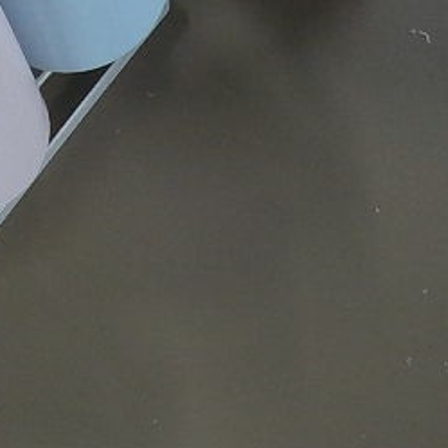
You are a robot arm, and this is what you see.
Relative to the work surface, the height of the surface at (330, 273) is 0.0 cm.
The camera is 40.0 cm above the work surface.
